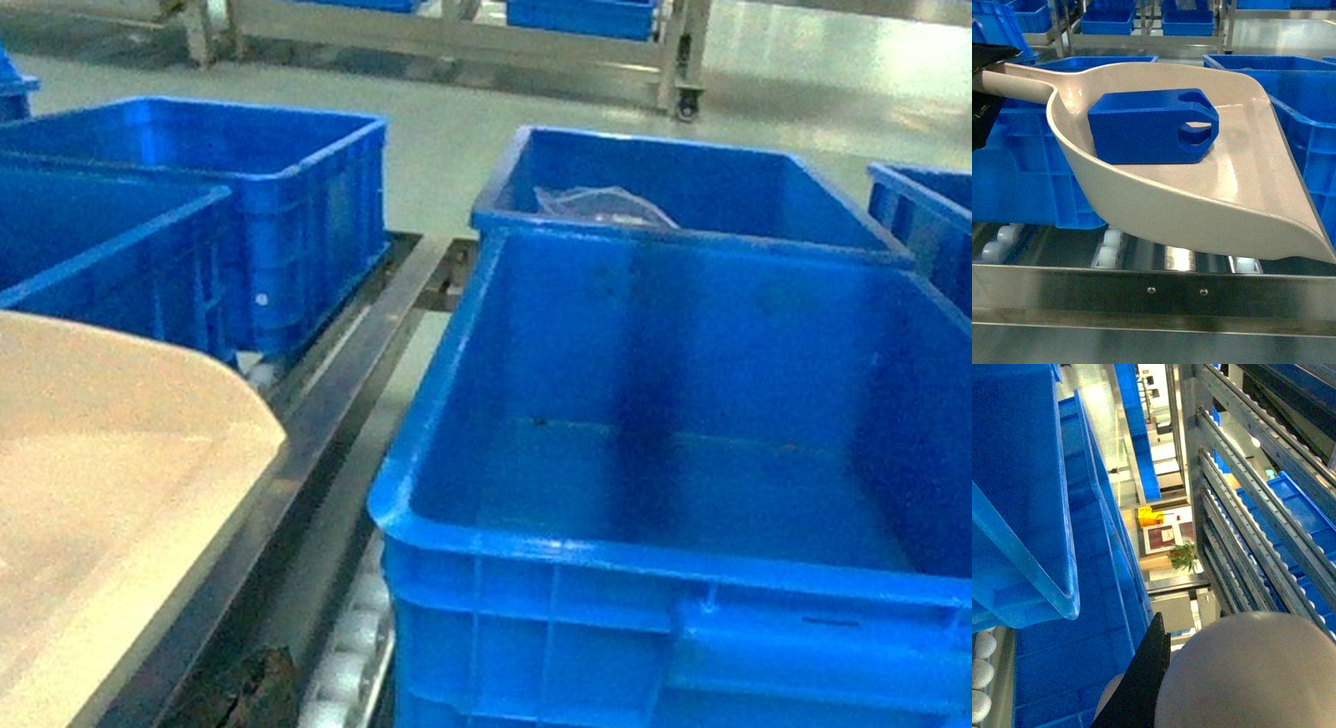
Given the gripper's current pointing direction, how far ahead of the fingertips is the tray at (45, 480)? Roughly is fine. 167 mm
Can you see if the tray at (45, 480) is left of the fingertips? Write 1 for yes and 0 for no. 1
